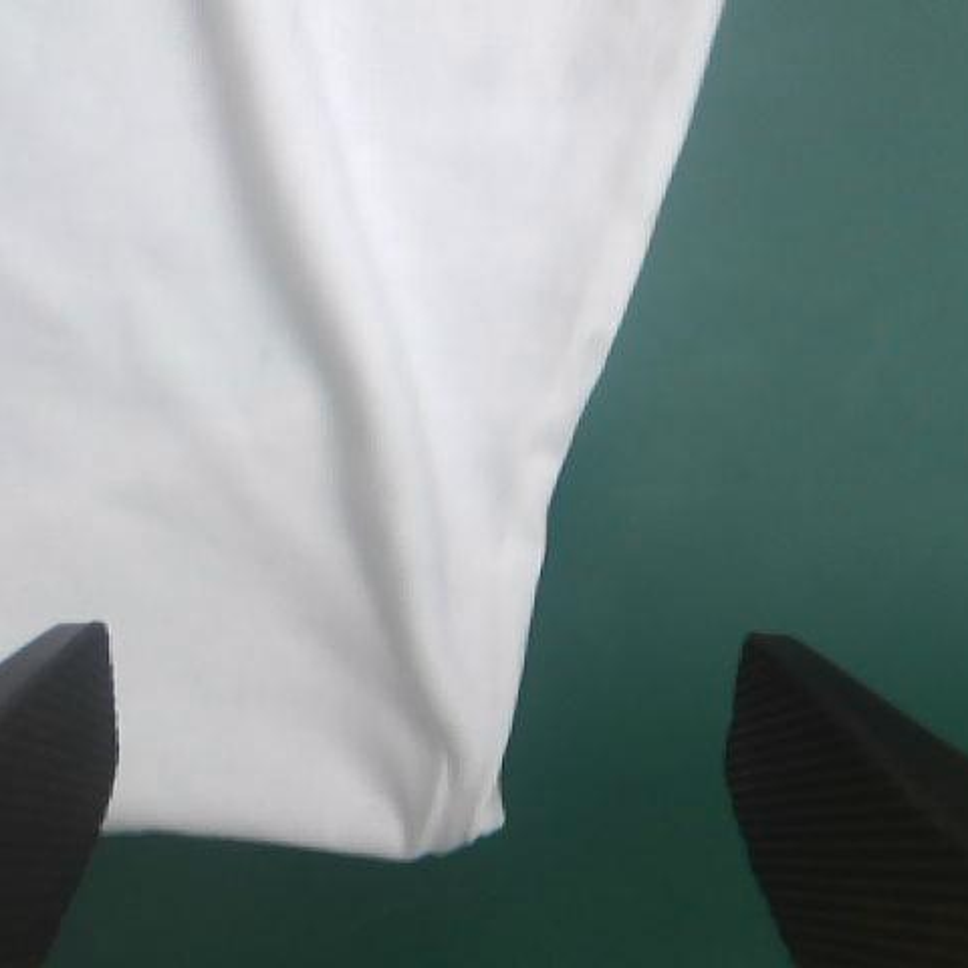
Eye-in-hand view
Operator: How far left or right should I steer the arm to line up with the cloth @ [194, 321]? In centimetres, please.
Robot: Estimate: 5.1 cm left.
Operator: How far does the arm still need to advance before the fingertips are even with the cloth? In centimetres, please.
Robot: Roughly 11.6 cm ahead of the tips.
